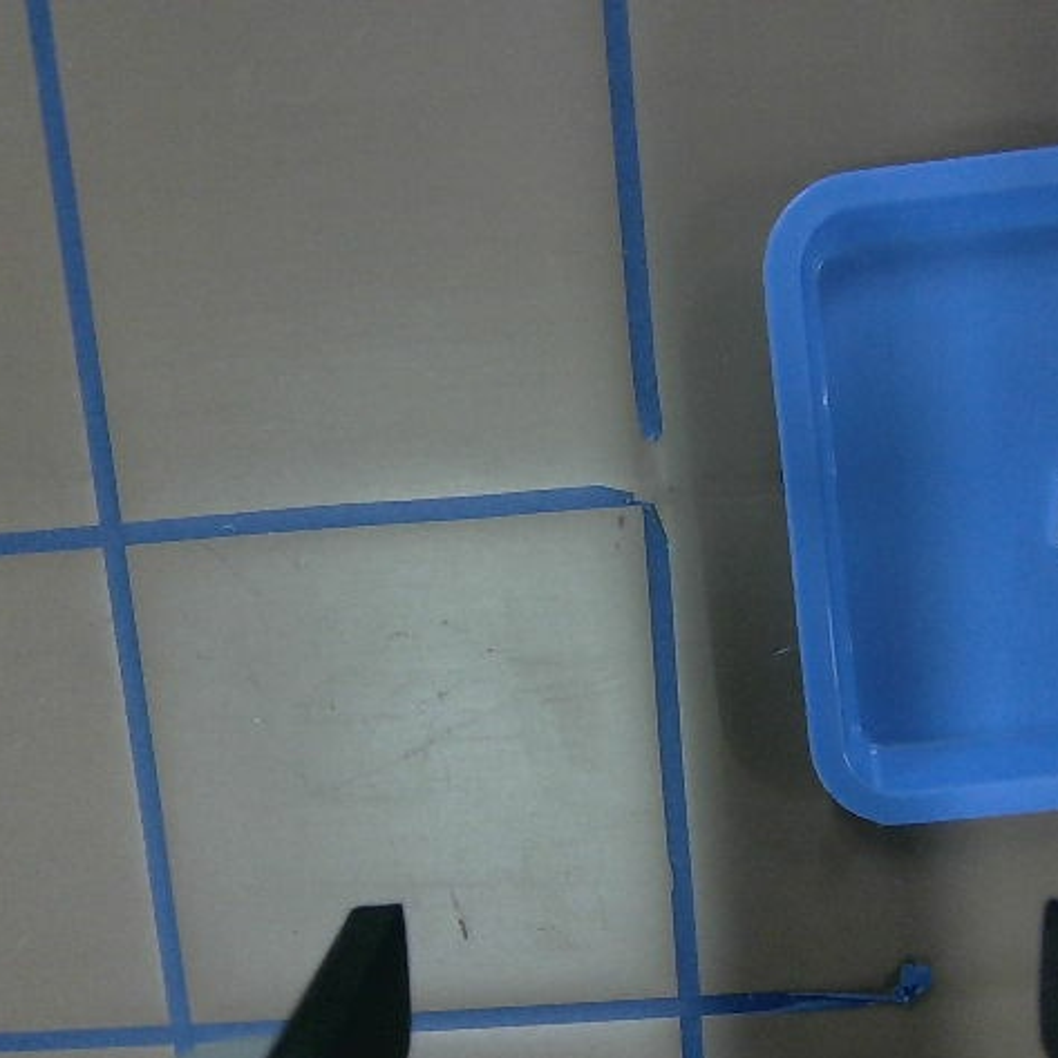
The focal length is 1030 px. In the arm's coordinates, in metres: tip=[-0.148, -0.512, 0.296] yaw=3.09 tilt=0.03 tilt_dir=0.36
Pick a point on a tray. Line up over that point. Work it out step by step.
Tray: at (868, 669)
Spot straight below the gripper: (697, 591)
Gap right in the image ≈ 0.076 m
Gap up in the image ≈ -0.035 m
Image right, in the arm's axes = (cos(yaw), sin(yaw)) = (cos(3.09), sin(3.09)) = (-0.999, 0.052)
Image up, in the arm's axes = (-sin(yaw), cos(yaw)) = (-0.052, -0.999)
Move = gap right × image right + gap up × image up = 0.076 × (-0.999, 0.052) + (-0.035) × (-0.052, -0.999) = (-0.074, 0.039) m
New position = tip + move = (-0.148, -0.512) + (-0.074, 0.039) = (-0.222, -0.473) m
Length of the move = √((-0.074)² + 0.039²) = 0.084 m
Lined up to begin with (within 0.02 m)? 0.084 ≥ 0.02, so no
